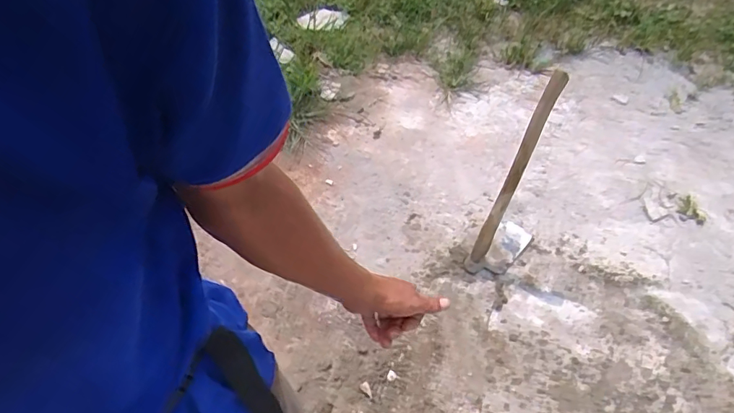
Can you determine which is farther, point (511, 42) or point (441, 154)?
point (511, 42)

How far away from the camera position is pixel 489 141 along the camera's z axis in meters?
2.065

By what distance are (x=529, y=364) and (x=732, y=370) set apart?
593 mm

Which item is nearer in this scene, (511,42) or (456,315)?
(456,315)

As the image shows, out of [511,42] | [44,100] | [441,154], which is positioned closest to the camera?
[44,100]

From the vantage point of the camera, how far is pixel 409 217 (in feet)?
5.882

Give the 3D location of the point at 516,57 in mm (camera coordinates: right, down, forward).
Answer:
(717, -714, 2360)

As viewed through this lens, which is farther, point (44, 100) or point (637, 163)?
point (637, 163)

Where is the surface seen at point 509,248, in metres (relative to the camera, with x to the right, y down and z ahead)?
(0.492, 0.143, 1.701)

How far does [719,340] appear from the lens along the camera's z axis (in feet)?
4.939

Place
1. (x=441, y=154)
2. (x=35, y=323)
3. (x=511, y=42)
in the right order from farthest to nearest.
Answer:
(x=511, y=42) > (x=441, y=154) > (x=35, y=323)

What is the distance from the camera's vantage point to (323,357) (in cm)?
142.9

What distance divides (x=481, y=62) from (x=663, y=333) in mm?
1355

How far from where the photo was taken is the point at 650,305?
1.589m

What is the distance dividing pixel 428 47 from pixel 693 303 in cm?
148.4

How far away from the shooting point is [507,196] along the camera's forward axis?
4.601 feet

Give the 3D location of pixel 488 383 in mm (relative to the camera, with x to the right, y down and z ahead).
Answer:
(348, 505, 1412)

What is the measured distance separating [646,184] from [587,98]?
1.731ft

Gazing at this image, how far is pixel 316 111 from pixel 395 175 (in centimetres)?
43.9

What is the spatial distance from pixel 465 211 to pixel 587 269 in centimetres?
45.9

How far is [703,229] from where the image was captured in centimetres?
178.6

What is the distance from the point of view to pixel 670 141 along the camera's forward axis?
2084 millimetres

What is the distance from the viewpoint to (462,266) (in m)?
1.649
